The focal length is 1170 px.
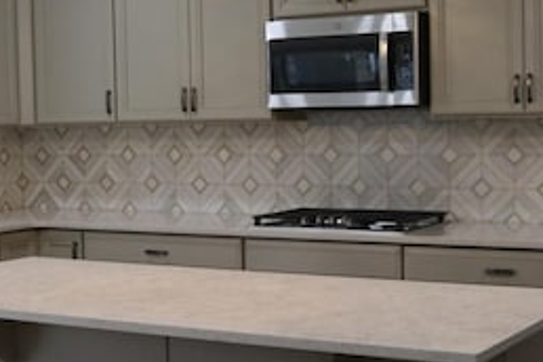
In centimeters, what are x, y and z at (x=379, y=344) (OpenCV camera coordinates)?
(23, 36, 260)

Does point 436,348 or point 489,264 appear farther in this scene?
point 489,264

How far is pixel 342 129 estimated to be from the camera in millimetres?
5567

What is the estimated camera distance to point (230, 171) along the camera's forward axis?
587 centimetres

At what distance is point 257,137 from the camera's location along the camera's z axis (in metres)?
5.79

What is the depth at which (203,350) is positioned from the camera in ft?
10.3

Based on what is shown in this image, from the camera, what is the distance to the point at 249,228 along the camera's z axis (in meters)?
5.16

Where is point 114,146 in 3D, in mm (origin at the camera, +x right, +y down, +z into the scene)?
(-831, -185, 6178)

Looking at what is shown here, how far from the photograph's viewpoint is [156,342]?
3214 millimetres

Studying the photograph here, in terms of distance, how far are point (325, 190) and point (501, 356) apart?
2.89 metres

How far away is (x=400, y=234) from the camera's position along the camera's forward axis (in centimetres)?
477

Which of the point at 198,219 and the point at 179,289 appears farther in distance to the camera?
the point at 198,219

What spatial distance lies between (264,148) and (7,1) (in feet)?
5.00

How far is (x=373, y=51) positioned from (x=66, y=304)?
90.8 inches

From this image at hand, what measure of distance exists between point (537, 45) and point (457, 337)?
95.6 inches

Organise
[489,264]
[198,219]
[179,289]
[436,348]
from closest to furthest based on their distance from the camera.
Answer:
[436,348] < [179,289] < [489,264] < [198,219]

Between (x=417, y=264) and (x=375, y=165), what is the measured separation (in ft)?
2.89

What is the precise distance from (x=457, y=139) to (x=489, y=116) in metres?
0.31

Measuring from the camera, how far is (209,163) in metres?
5.93

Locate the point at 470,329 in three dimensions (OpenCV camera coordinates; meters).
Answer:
(0.45, 0.34, 2.73)

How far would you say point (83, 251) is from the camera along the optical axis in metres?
5.55

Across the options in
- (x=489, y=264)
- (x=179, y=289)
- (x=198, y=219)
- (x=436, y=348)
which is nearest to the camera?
(x=436, y=348)

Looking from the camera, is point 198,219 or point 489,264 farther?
point 198,219
